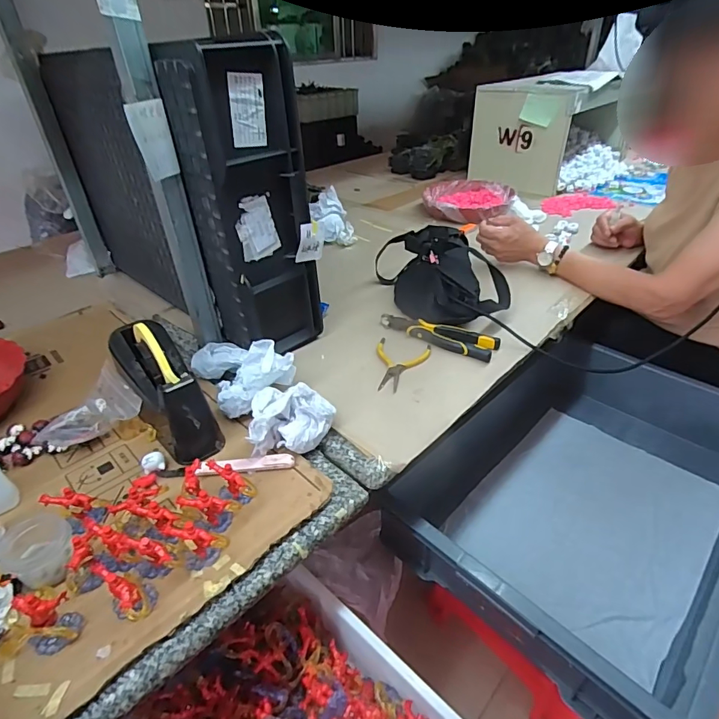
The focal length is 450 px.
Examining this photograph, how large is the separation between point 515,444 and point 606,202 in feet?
2.874

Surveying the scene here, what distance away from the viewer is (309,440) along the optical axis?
53.3cm

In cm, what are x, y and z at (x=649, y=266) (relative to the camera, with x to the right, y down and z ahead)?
(63.1, -20.3, 98.6)

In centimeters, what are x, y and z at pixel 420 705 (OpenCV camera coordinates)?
(6.5, 37.0, 48.5)

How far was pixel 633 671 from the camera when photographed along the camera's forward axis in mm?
567

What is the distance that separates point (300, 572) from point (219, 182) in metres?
0.488

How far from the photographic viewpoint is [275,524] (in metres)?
0.467

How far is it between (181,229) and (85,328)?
37.9 centimetres

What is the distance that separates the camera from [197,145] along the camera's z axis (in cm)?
52.5

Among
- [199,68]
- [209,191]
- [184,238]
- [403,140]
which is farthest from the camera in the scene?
[403,140]

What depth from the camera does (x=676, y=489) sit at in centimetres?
78.3

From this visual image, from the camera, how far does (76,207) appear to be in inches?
37.14

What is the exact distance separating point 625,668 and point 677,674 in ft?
0.191

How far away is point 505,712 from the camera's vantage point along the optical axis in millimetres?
950

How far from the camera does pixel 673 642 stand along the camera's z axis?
59.3cm

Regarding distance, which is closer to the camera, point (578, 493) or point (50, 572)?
point (50, 572)

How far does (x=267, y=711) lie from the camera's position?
489mm

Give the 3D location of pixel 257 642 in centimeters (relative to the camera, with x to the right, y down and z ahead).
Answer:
(-12.2, 34.0, 54.4)

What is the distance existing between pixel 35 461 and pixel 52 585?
0.660 ft

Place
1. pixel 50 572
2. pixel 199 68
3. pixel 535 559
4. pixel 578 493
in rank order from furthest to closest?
pixel 578 493 → pixel 535 559 → pixel 199 68 → pixel 50 572

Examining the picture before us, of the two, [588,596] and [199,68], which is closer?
[199,68]

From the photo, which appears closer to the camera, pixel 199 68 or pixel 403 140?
pixel 199 68

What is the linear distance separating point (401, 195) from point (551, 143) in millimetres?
482
